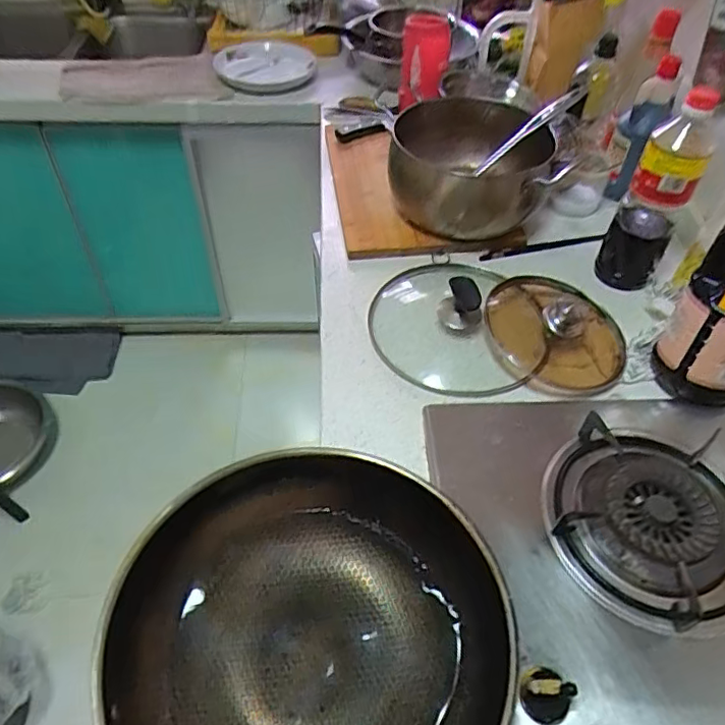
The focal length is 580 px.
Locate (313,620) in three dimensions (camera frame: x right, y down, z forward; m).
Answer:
(-0.044, 0.232, 0.517)

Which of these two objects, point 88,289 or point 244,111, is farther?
point 88,289

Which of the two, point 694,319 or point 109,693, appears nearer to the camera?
point 109,693

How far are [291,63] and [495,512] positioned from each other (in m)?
1.261

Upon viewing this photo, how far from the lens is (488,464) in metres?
0.638

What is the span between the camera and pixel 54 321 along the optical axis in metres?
1.708

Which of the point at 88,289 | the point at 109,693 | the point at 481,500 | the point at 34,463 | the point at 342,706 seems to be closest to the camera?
the point at 109,693

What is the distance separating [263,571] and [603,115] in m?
0.946

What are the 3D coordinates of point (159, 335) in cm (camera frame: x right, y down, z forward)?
(-62.6, -8.3, 177.2)

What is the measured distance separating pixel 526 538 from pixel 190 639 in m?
0.331

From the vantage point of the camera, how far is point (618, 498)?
58.7 centimetres

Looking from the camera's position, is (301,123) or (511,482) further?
(301,123)

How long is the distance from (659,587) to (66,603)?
1203mm

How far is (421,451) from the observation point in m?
0.655

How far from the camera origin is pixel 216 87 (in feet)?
4.148

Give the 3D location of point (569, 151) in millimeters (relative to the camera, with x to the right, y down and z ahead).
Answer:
(324, -330, 898)

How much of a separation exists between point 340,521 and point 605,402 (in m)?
0.362

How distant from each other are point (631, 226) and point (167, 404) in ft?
4.529

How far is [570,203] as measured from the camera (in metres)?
0.977

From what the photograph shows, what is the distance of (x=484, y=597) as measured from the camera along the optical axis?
51.0 cm

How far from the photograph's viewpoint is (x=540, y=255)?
0.901 m

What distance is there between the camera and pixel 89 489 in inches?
58.48

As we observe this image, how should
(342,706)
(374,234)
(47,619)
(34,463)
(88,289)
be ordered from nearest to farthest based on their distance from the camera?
1. (342,706)
2. (374,234)
3. (47,619)
4. (34,463)
5. (88,289)
